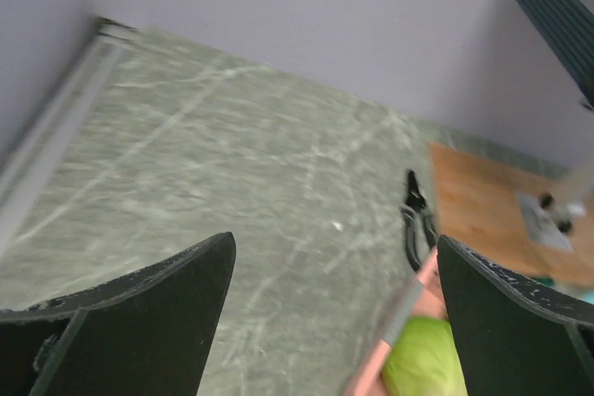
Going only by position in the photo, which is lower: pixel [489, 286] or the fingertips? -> Pixel [489, 286].
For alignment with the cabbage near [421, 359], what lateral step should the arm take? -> 7.5 centimeters right.
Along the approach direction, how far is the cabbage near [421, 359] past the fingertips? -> Approximately 1.6 centimeters.
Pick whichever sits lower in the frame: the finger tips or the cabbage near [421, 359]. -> The cabbage near [421, 359].
